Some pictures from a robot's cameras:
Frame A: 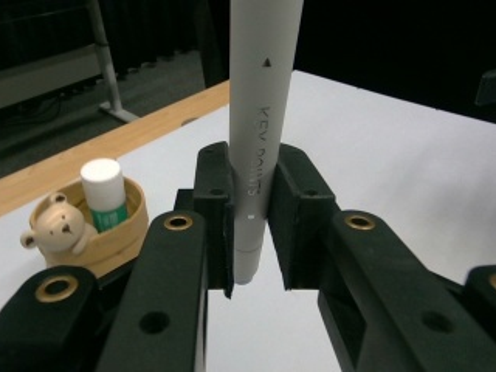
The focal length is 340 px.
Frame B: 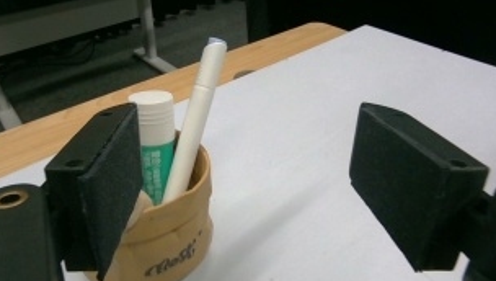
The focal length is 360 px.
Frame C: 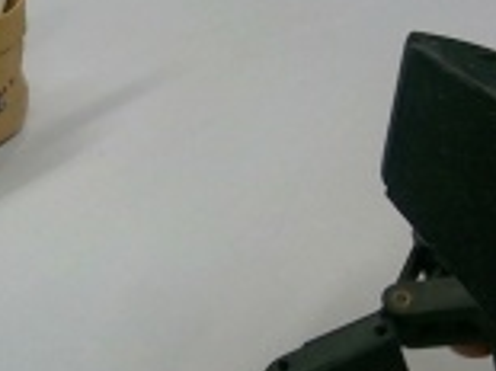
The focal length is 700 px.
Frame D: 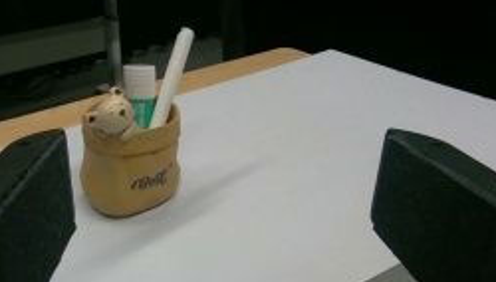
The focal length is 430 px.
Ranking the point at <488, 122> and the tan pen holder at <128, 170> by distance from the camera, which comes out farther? Of the point at <488, 122> and the tan pen holder at <128, 170>, the camera is farther from the point at <488, 122>.
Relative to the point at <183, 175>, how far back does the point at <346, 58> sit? How much farther the point at <346, 58> is than the point at <183, 175> from the camera: 0.345 meters.
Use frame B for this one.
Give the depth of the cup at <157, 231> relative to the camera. The distance between the camera and the cup at <157, 231> comes out to 0.176 meters.
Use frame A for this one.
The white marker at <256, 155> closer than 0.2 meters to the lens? Yes.
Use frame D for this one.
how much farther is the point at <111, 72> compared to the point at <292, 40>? The point at <111, 72> sits deeper in the scene than the point at <292, 40>, by 0.427 meters.
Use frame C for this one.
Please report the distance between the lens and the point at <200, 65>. The point at <200, 65> is at a depth of 0.439 meters.
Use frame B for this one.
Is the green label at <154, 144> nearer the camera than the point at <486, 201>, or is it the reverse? Comparing how far the green label at <154, 144> and the point at <486, 201> are from the camera, the nearer is the point at <486, 201>.
